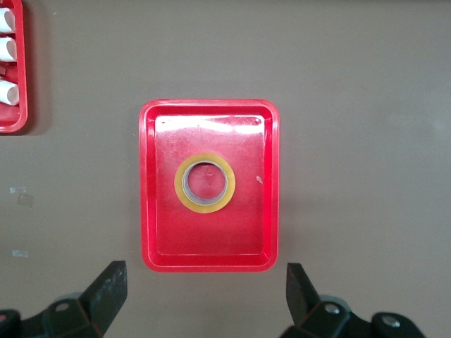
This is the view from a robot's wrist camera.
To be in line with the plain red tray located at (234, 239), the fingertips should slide 29 mm right.
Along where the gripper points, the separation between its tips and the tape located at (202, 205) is 336 mm.
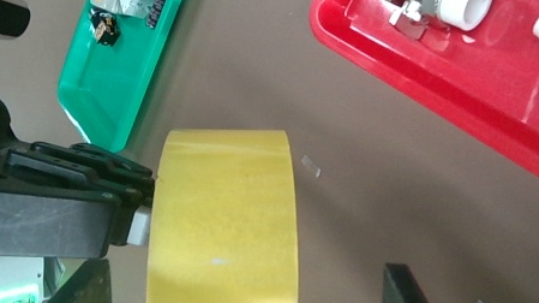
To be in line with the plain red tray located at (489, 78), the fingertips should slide 177 mm right.
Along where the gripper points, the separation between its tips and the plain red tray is 211 mm.
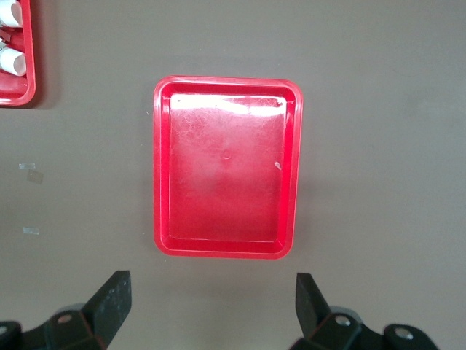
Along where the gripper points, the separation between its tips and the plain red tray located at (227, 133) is 384 mm.
